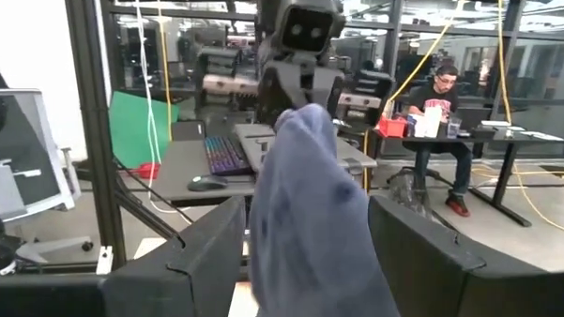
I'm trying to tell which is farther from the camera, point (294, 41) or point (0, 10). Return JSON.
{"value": "point (0, 10)"}
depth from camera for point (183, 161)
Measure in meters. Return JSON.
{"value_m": 1.26}
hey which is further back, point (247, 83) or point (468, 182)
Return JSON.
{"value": "point (468, 182)"}
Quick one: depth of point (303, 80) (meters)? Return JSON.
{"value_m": 0.28}
